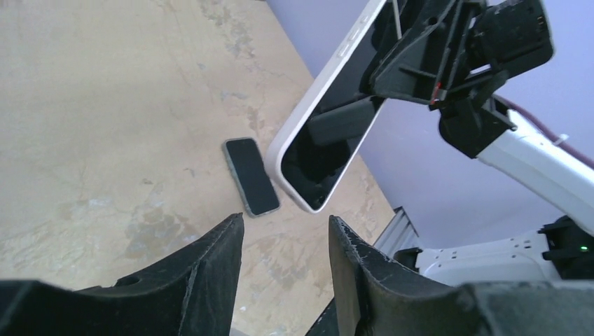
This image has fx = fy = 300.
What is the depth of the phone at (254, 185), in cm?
55.9
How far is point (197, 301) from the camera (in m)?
0.08
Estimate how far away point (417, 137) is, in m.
0.76
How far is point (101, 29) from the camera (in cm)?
48.5
